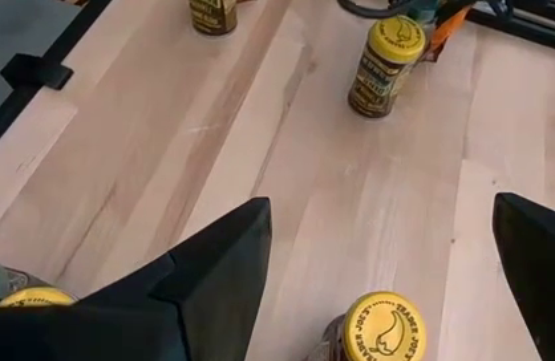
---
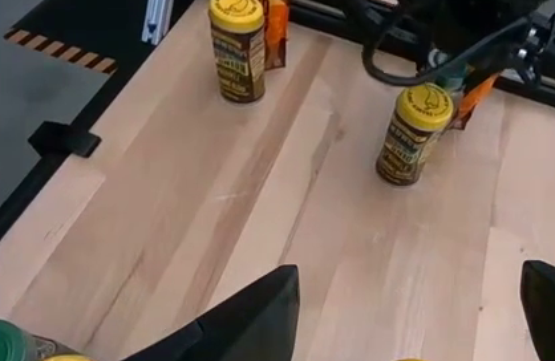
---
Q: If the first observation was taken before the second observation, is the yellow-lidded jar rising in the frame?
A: no
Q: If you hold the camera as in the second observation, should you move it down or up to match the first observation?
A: down
